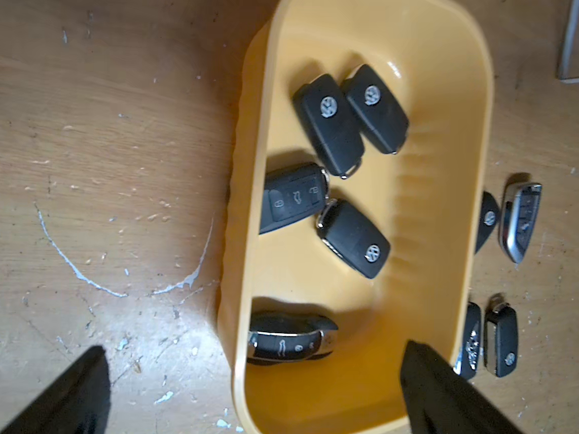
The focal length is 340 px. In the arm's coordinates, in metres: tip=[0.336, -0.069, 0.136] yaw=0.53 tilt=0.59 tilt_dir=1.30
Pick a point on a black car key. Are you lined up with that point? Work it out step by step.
Black car key: at (322, 108)
Where the gripper would land: (160, 240)
Gap right in the image: about 0.105 m
Gap up in the image: about 0.079 m
Image right, in the arm's axes = (cos(yaw), sin(yaw)) = (cos(0.53), sin(0.53)) = (0.863, 0.506)
Image up, in the arm's axes = (-sin(yaw), cos(yaw)) = (-0.506, 0.863)
Move = gap right * image right + gap up * image up = 0.105 * (0.863, 0.506) + 0.079 * (-0.506, 0.863) = (0.051, 0.121) m
Target = tip + move = (0.336, -0.069) + (0.051, 0.121) = (0.387, 0.052) m
Distance to move = sqrt(0.051^2 + 0.121^2) = 0.131 m
Lined up (within 0.02 m)? 0.131 >= 0.02, so no
